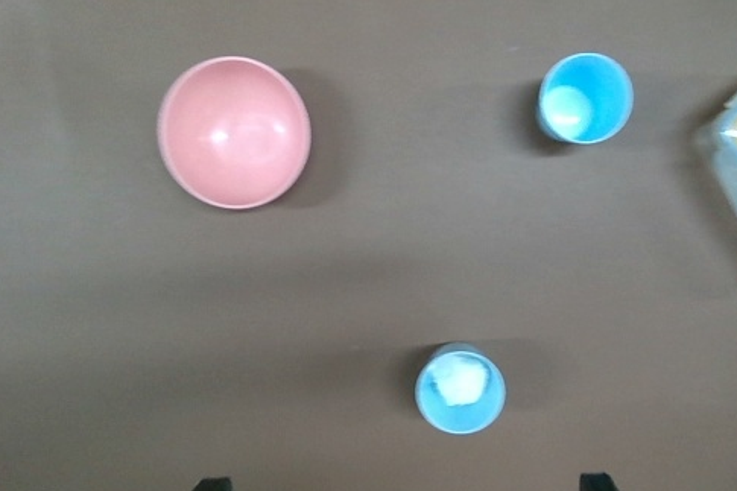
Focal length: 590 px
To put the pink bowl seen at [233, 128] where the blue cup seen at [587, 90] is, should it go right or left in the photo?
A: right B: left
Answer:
A
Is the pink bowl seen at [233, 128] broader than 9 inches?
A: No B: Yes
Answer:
A
